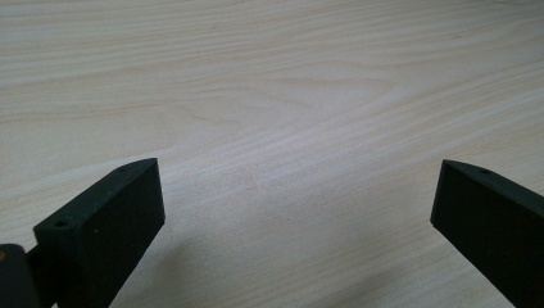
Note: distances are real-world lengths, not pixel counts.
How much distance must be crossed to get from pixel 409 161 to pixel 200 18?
0.703ft

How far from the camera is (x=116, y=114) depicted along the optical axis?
0.590 ft

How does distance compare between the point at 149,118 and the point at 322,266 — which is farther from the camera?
the point at 149,118

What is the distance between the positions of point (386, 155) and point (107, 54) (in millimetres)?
220

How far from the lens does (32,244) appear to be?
0.426 ft

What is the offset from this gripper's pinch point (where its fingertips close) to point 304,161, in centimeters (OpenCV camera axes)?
(1.0, -0.3, 5.7)

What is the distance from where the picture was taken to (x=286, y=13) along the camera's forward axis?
0.887 feet

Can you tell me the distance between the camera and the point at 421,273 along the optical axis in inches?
5.36

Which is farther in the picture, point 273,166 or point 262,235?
point 273,166

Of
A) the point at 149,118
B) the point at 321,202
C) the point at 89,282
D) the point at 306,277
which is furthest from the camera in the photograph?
the point at 149,118

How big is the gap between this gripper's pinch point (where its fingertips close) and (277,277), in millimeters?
54

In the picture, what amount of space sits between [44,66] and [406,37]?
303 millimetres

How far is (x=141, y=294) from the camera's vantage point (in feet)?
0.399

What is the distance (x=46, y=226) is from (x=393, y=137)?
7.24 inches

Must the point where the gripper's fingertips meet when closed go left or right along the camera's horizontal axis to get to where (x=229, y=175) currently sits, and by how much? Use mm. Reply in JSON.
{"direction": "left", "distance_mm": 34}

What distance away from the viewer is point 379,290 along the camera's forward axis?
5.13 inches

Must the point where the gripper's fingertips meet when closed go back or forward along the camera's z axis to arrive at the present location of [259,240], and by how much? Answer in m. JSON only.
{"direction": "forward", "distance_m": 0.026}

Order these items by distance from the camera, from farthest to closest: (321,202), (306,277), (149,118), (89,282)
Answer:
(149,118) → (321,202) → (306,277) → (89,282)

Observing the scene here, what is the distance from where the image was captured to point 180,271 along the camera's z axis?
12.8 centimetres

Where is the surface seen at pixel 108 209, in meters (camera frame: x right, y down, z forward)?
(-0.040, 0.014, 0.068)

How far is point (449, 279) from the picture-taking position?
5.35 inches

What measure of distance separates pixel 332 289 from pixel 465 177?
0.256ft

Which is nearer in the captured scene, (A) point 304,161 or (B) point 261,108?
(A) point 304,161

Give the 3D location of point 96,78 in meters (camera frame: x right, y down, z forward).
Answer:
(-0.126, -0.054, 0.198)

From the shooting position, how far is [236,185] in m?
0.157

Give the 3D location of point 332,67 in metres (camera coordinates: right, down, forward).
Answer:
(0.050, -0.071, 0.227)

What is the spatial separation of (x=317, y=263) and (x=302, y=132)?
83 mm
